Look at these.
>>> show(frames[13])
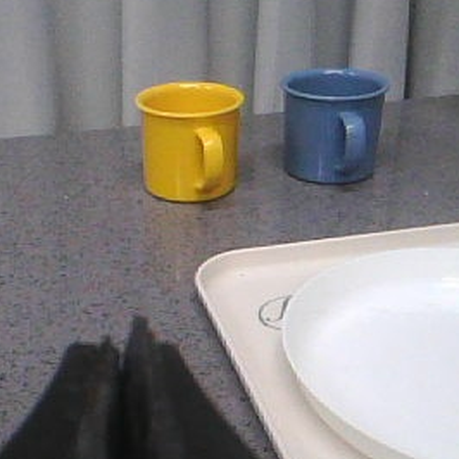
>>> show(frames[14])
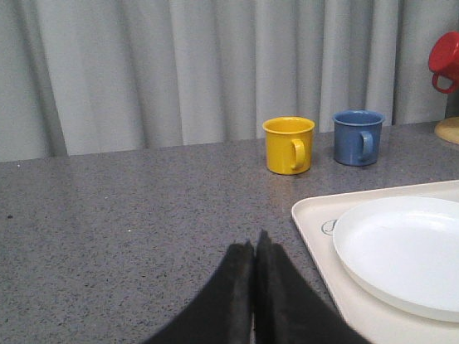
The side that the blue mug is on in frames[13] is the right.
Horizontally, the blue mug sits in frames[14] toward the right.
